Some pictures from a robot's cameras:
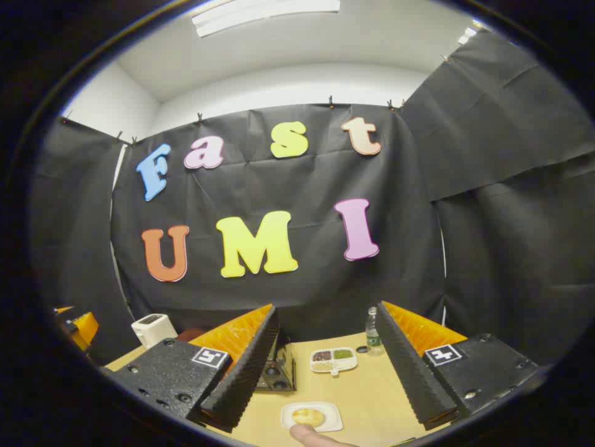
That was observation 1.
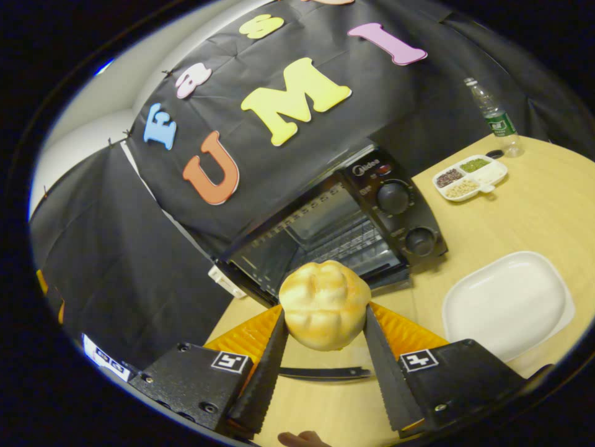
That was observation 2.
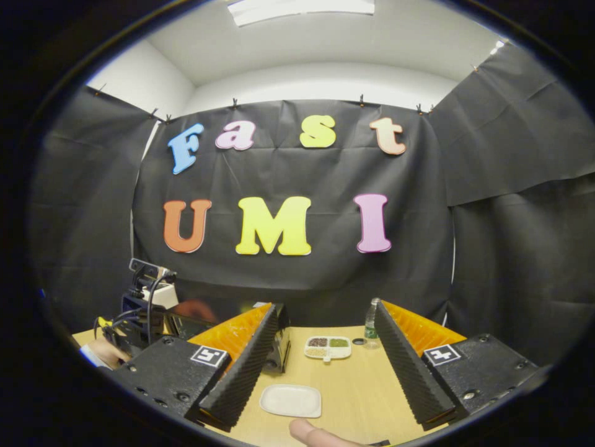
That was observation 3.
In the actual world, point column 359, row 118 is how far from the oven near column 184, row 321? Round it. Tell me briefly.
Best guess: 137 centimeters.
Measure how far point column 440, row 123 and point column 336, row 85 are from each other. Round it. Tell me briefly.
Around 77 centimeters, point to point.
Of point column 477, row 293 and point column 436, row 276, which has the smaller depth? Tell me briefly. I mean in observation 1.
Point column 477, row 293, by the look of it.
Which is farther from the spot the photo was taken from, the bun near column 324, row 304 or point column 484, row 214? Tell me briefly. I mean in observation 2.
point column 484, row 214
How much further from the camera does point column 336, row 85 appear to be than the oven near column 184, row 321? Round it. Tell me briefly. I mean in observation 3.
Something like 63 centimeters.
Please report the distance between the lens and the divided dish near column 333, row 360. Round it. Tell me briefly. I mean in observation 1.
That's 54 centimeters.
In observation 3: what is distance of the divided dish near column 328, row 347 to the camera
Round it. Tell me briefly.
57 centimeters.
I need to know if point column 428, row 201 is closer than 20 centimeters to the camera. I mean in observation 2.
Nope
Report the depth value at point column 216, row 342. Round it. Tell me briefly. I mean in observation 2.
Estimated at 8 centimeters.
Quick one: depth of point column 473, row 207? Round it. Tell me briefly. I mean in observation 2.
I'd say 27 centimeters.
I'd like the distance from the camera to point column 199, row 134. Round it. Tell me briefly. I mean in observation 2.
About 71 centimeters.
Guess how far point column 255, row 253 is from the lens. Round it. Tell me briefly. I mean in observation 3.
I'd estimate 88 centimeters.
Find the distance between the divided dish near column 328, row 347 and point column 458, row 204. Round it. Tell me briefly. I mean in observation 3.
I get 94 centimeters.
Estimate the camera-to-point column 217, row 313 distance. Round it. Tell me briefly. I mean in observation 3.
53 centimeters from the camera.
